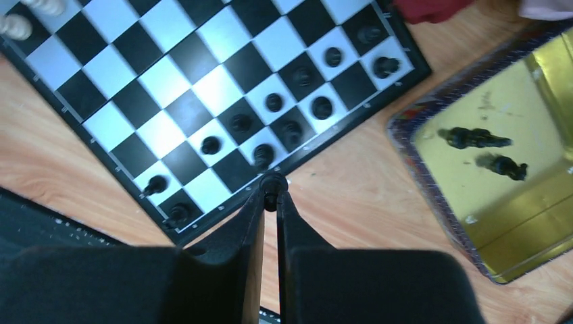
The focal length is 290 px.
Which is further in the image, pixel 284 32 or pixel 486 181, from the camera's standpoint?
pixel 486 181

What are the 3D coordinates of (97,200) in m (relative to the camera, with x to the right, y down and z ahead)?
(-0.181, 0.039, 0.281)

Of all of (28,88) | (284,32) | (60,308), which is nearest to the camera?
(60,308)

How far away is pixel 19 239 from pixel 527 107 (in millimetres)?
504

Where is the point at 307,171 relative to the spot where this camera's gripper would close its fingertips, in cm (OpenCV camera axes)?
(2.9, -0.9, 12.9)

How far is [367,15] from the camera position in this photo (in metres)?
0.231

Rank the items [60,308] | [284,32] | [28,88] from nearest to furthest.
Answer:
[60,308]
[284,32]
[28,88]

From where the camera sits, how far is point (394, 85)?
24.4 cm

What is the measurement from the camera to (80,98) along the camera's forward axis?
0.242m

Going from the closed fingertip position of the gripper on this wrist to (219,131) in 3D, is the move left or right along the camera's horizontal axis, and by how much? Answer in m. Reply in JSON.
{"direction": "left", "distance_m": 0.050}

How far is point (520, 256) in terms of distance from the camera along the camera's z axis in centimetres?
26.2

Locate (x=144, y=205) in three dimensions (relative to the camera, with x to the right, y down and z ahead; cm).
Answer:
(-12.8, 4.2, 26.6)

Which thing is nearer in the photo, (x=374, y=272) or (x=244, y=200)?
(x=374, y=272)

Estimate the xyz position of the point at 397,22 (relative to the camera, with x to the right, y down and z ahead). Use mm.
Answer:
(92, -111, 232)

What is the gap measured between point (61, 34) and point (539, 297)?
0.530 metres

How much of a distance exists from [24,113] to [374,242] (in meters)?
0.353

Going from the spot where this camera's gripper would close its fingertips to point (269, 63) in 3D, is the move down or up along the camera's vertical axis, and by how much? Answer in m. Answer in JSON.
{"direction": "up", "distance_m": 0.099}

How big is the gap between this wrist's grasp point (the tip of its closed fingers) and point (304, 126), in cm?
11.5

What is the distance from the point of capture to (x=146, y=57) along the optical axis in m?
0.235

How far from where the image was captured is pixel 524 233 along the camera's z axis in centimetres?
28.0

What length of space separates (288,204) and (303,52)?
158mm

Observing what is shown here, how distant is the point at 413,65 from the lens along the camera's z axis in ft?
0.789

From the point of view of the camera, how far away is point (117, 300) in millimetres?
30

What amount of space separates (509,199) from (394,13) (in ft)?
0.700

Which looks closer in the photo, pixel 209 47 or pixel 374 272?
pixel 374 272

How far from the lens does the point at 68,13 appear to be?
0.226 meters

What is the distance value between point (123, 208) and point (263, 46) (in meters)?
0.204
